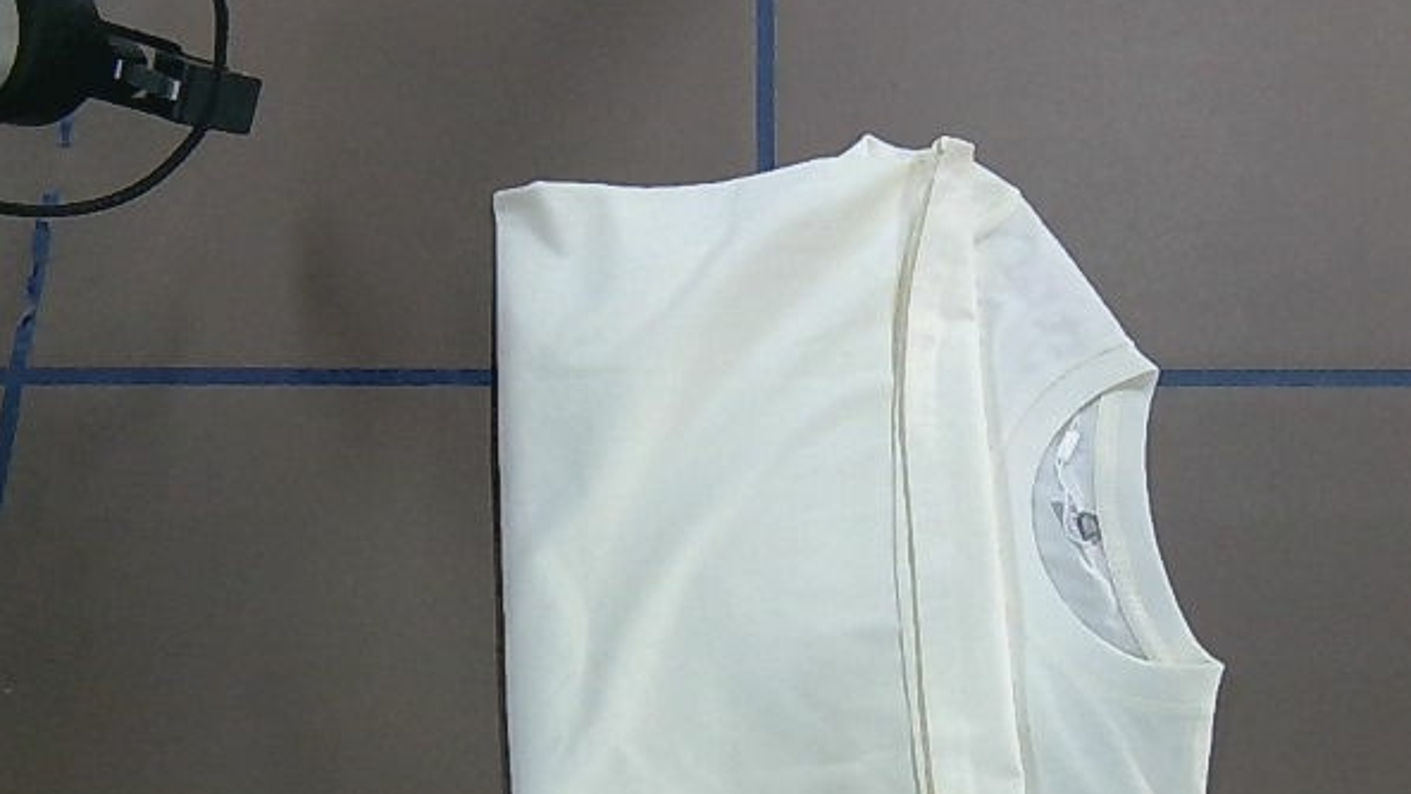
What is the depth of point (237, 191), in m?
0.936
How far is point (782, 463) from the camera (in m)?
0.866
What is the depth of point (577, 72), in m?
0.971
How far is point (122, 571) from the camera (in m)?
0.856
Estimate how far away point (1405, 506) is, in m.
0.876
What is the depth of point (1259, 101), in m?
0.970
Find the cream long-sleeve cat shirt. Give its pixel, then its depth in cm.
(861, 695), 82.6 cm
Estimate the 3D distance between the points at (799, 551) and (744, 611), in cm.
4.2
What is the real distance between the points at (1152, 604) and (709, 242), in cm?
30.4
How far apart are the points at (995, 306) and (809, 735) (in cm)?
26.2
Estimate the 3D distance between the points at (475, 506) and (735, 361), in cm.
15.7
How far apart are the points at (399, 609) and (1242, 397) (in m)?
0.460
